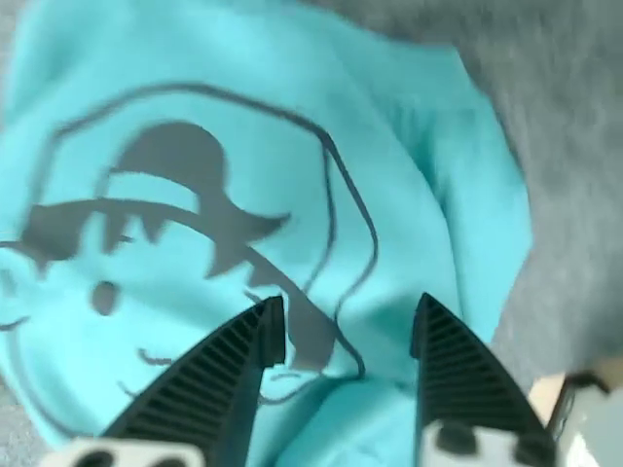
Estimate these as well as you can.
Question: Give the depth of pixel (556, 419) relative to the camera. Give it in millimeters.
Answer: That's 244 millimeters.

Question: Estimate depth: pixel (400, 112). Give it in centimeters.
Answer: Pixel (400, 112) sits about 17.7 centimeters away.

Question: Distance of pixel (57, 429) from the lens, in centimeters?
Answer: Maybe 14.0 centimeters.

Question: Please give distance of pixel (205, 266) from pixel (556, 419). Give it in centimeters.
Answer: Around 21.9 centimeters, point to point.

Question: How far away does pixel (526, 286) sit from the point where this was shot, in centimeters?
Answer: It's roughly 22.6 centimeters from the lens.

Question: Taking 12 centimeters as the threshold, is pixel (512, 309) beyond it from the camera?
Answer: Yep

